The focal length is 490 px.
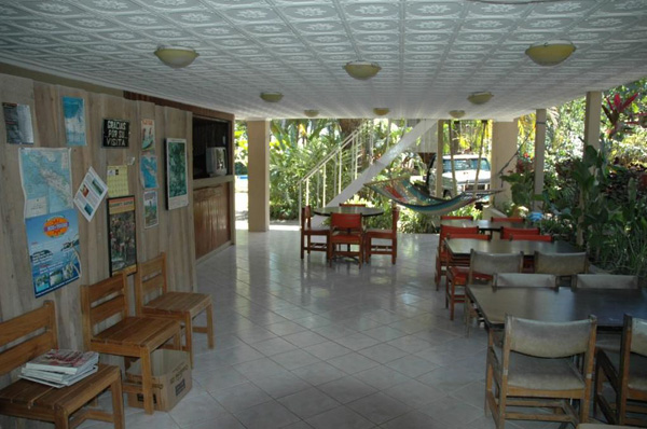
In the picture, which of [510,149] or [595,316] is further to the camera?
[510,149]

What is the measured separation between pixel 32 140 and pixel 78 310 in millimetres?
1135

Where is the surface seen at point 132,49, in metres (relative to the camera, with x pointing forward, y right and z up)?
(3.84, -1.49, 1.29)

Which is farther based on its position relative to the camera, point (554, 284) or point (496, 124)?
point (496, 124)

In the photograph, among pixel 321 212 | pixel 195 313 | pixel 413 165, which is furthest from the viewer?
pixel 413 165

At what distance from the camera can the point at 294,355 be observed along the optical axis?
4148mm

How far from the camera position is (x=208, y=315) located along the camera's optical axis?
426 cm

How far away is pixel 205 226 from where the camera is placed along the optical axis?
26.2 feet

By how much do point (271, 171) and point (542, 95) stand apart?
7.64 meters

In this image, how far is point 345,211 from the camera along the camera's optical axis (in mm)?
7918

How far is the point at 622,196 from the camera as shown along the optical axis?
6.00m

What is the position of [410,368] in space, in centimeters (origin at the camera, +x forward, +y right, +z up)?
(391, 69, -122)

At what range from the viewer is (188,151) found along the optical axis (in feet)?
16.0

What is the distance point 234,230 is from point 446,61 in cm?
605

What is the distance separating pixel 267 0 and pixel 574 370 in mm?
2673

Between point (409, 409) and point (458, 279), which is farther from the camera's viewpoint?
point (458, 279)

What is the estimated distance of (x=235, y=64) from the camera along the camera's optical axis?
4410 millimetres

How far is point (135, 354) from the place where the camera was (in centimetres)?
321

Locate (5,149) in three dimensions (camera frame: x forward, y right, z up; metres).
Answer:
(2.64, -1.70, 0.35)

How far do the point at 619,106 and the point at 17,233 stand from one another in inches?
248

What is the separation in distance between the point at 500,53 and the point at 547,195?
372 centimetres

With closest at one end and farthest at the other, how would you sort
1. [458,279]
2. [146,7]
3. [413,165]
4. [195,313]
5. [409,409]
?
[146,7]
[409,409]
[195,313]
[458,279]
[413,165]

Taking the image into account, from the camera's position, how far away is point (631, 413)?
313 centimetres
